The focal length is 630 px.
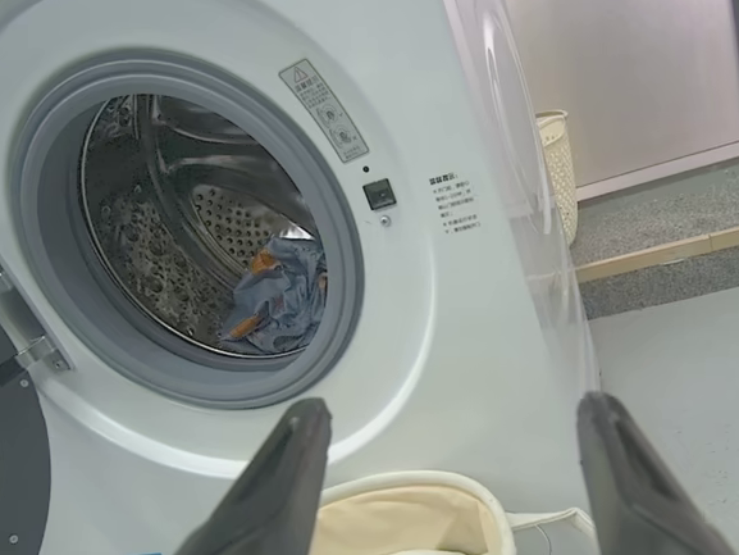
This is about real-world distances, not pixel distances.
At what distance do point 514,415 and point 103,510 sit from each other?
1.696 feet

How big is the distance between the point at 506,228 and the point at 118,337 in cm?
42.6

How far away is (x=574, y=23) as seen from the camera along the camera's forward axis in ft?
4.067

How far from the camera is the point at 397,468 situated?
621 mm

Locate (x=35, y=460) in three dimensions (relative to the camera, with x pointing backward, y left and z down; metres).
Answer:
(-0.641, 0.321, 0.178)

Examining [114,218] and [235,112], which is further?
[114,218]

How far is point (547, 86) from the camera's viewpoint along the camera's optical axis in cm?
130.2

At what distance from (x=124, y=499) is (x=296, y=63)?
0.540m

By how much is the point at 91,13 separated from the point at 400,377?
0.386m

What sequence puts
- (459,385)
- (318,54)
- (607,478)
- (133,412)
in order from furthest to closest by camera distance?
(133,412) > (459,385) > (318,54) > (607,478)

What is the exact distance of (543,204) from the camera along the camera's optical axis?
735mm

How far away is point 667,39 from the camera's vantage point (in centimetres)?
120.4

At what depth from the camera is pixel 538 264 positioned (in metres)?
0.589

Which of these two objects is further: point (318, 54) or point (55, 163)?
point (55, 163)

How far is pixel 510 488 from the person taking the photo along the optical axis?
1.935ft

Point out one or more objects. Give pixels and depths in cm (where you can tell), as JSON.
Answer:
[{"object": "pale woven bin", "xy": [553, 174]}, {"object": "washing machine", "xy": [457, 287], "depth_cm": 52.2}, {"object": "clothes", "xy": [278, 303], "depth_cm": 72.9}]

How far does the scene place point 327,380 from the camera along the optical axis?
0.625 meters

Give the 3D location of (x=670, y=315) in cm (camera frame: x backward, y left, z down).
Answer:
(-107.1, -53.6, 6.7)
